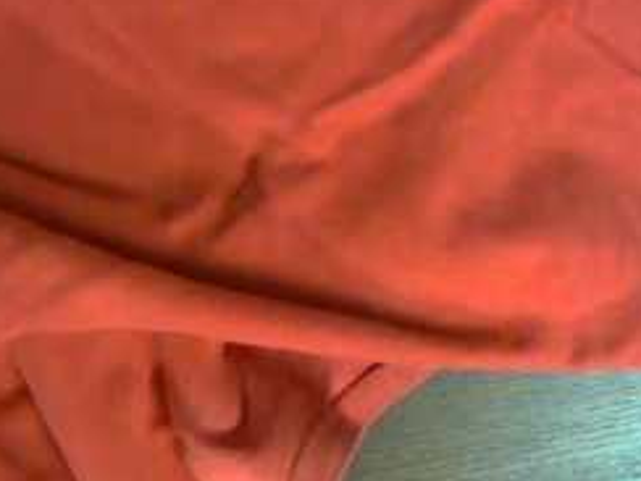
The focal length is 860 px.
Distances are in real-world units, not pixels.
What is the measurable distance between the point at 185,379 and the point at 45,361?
0.045 metres

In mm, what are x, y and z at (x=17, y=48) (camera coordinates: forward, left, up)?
(259, 90, 56)

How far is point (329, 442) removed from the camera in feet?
0.919

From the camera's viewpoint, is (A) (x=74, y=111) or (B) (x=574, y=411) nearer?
(A) (x=74, y=111)

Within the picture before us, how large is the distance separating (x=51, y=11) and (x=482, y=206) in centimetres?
14.2

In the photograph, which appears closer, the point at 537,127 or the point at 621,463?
the point at 537,127

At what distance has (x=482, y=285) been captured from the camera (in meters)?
0.273

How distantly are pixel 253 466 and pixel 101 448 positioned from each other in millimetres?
51

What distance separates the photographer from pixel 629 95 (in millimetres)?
268

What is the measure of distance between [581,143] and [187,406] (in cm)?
15.0

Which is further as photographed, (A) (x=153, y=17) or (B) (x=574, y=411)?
(B) (x=574, y=411)

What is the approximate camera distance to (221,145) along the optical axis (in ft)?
0.870

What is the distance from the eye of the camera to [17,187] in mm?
264

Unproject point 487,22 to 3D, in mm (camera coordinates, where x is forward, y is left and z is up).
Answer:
(263, -50, 64)

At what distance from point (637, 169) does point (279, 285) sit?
4.64 inches

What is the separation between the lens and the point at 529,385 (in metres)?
0.282

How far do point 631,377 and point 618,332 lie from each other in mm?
18

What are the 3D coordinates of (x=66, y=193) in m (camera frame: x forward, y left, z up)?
(0.265, 0.078, 0.014)

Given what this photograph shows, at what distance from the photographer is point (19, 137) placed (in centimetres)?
26.3

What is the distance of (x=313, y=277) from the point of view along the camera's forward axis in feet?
0.888

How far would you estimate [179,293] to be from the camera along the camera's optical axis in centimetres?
26.9
